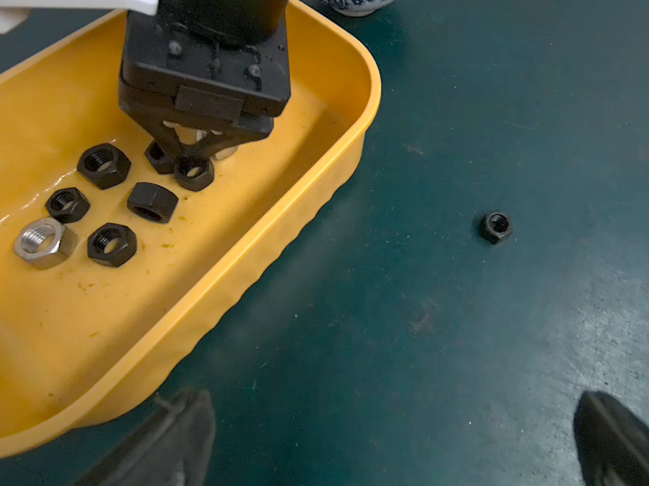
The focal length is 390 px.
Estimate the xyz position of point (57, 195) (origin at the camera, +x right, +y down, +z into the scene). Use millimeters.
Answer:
(-154, -29, 260)

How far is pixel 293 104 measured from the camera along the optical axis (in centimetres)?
28.1

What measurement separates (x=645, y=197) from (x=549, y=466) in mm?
180

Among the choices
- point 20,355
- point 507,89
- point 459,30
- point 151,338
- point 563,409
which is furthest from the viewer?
point 459,30

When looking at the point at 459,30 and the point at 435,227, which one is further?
the point at 459,30

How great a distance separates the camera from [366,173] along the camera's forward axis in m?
0.261

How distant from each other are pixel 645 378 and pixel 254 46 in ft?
0.867

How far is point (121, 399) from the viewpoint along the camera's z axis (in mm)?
185

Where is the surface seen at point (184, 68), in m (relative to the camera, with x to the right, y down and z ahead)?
(-0.057, -0.069, 0.166)

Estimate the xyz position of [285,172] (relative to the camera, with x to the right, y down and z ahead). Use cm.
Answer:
(-2.4, -4.5, 26.3)

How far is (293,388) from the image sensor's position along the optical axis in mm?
217

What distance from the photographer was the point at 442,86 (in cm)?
28.3

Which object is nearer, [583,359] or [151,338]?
[151,338]

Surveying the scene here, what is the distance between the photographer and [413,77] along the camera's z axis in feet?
0.946

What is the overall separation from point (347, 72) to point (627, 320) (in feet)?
0.725

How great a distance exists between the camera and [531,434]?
196mm

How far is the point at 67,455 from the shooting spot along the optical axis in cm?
21.8

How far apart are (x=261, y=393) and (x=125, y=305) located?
8.9cm

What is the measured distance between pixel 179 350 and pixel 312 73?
0.176m

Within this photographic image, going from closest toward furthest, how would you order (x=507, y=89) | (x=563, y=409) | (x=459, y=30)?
(x=563, y=409), (x=507, y=89), (x=459, y=30)

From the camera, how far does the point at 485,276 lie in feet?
0.744

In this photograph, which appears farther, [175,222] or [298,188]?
[175,222]

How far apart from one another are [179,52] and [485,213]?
0.626ft
